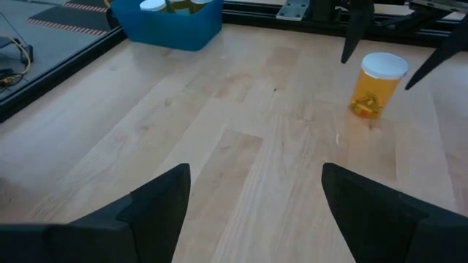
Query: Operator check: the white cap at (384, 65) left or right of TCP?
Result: right
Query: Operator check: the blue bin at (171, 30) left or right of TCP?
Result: left
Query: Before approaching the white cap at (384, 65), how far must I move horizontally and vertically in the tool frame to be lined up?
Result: right by 15 cm, up by 4 cm
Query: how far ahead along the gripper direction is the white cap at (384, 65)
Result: 17 cm
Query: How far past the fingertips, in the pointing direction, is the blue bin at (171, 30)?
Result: 35 cm
